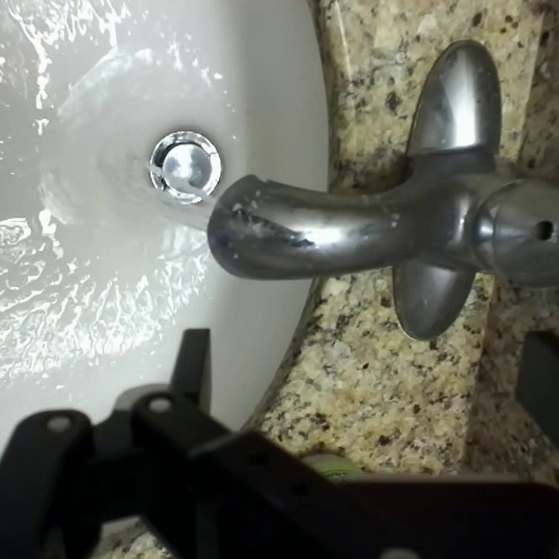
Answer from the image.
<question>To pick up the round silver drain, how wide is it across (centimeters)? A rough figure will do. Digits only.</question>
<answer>5</answer>
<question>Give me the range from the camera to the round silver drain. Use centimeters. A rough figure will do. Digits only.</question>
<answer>42</answer>
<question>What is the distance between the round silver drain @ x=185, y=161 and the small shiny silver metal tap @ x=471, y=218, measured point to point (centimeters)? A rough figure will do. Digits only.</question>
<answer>23</answer>
